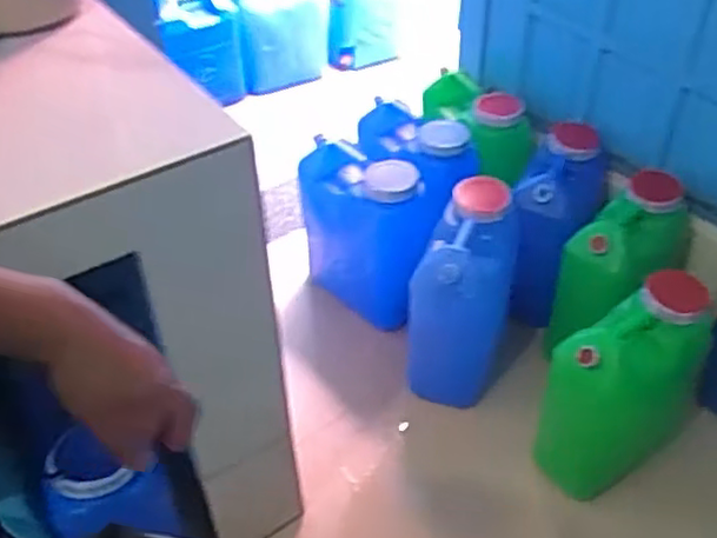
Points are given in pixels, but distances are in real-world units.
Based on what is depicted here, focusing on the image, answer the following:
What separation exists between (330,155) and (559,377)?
717 millimetres

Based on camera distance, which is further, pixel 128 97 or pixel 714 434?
pixel 714 434

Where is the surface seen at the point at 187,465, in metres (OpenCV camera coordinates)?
(-0.242, 0.284, 1.155)

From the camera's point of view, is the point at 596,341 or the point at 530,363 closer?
the point at 596,341

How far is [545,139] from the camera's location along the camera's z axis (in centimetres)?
174.0

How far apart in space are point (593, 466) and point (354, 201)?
74.7cm

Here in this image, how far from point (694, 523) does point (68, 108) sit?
128.3 centimetres

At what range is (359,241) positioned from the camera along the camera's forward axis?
1.763m

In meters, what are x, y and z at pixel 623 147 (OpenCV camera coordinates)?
(0.664, -0.306, 1.890)

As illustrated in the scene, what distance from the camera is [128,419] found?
60.6 cm

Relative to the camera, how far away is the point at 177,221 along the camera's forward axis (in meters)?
1.071

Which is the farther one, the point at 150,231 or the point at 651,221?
the point at 651,221

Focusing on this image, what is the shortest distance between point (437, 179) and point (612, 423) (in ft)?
2.096

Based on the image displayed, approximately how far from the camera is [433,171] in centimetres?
168.8

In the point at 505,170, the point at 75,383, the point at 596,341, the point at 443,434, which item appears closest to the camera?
the point at 75,383

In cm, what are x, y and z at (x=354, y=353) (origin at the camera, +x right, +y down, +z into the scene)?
(-0.5, 19.4, 178.3)

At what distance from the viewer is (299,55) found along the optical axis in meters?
2.712

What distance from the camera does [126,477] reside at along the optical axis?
1.158 m

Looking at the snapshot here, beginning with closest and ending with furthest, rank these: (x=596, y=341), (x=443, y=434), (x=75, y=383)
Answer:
(x=75, y=383), (x=596, y=341), (x=443, y=434)

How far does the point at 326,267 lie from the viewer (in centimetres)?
185.8

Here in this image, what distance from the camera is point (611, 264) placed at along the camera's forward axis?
5.198ft

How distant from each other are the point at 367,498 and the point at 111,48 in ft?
3.145

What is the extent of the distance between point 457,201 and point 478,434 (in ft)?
1.613
